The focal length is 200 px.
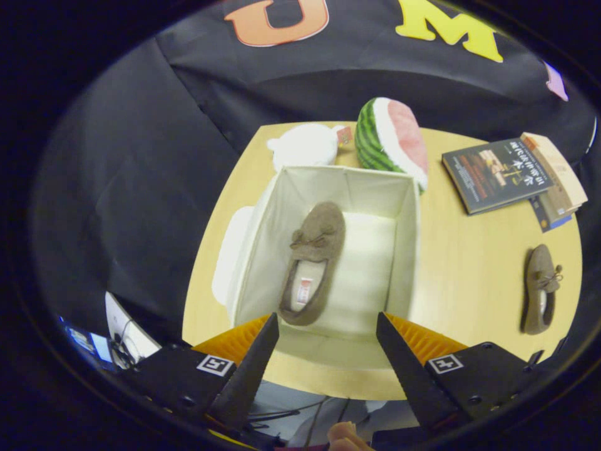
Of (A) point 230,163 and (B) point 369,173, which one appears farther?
(A) point 230,163

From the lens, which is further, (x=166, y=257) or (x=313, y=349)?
(x=166, y=257)

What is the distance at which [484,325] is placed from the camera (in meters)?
0.21

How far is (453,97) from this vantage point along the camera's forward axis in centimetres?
35.1

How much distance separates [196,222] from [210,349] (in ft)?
3.01

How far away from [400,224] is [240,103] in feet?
2.43

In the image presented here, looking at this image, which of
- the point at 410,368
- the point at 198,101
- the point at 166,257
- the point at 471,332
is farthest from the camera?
the point at 166,257

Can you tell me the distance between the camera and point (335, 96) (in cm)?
51.6

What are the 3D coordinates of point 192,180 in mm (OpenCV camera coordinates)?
(-489, -225, 785)

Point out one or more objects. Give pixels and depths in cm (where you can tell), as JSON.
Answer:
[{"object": "white fabric storage box", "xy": [407, 232]}, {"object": "white plush toy", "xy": [305, 145], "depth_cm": 39.3}, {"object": "wooden table", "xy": [477, 263], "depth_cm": 27.9}, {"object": "watermelon-slice plush", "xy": [393, 139], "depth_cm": 30.7}]

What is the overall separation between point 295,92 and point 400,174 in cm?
55.6

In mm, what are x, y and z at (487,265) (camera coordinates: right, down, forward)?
(374, 93, 267)

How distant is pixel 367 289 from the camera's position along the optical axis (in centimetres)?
32.0

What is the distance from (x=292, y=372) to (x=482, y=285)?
0.42 meters

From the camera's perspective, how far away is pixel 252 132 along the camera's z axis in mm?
758

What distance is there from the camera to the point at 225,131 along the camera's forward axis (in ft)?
2.54

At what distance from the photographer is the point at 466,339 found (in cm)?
21.7

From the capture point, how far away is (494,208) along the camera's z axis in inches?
10.88
